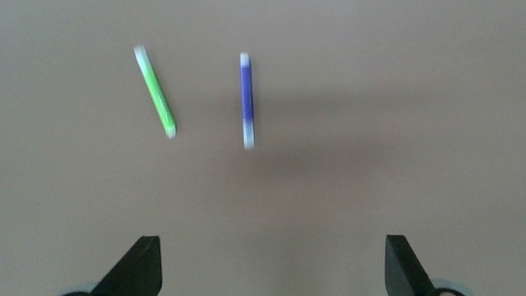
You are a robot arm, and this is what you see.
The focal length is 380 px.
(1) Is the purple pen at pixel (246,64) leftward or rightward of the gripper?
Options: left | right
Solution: left
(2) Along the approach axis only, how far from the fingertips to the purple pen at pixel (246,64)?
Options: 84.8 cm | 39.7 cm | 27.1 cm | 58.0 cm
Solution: 39.7 cm
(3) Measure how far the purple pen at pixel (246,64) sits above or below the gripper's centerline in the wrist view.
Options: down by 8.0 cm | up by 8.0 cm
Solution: up by 8.0 cm
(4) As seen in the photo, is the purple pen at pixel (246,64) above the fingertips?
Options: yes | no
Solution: yes
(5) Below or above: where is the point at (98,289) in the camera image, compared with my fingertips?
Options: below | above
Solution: below
